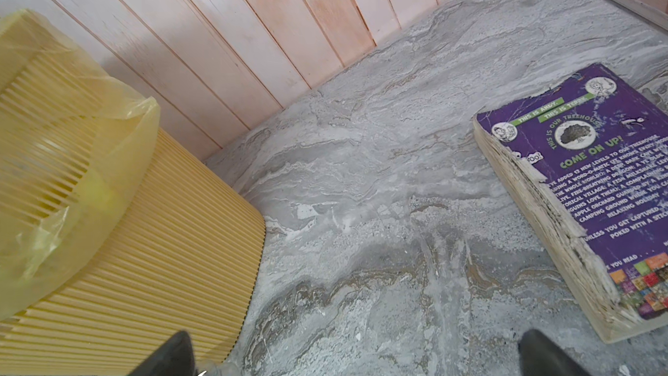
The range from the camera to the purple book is 9.2 in.
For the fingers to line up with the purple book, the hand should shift 8.3 in right.
